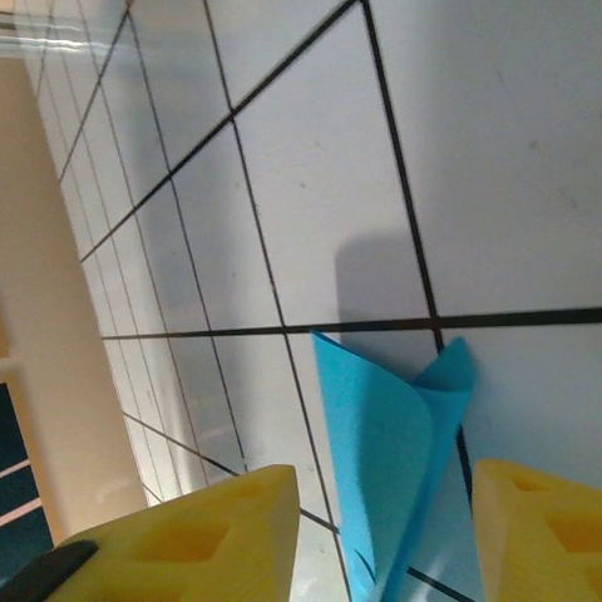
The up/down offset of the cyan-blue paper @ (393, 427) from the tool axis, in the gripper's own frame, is 1.5 inches down.
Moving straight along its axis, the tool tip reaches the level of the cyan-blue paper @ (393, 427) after 2.5 inches.
